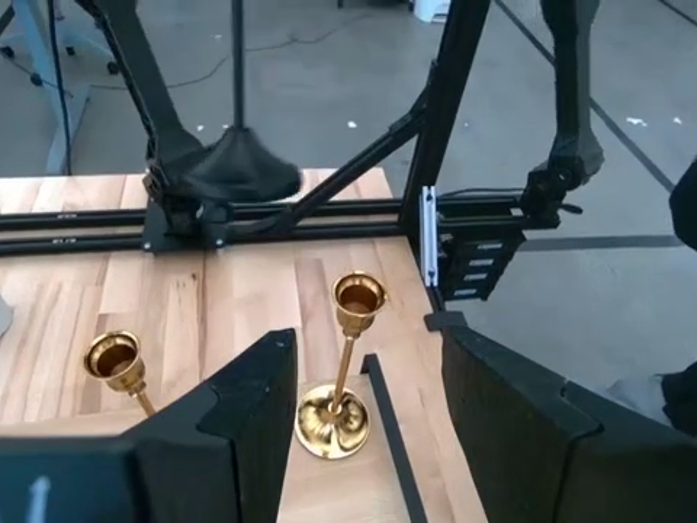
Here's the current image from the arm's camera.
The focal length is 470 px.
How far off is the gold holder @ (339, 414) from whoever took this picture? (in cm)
around 42.4 cm
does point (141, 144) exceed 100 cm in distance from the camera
yep
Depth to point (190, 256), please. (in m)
around 0.716 m
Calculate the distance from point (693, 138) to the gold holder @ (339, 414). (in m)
around 3.292 m
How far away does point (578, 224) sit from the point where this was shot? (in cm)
around 217.6 cm
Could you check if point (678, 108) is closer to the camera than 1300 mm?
nope
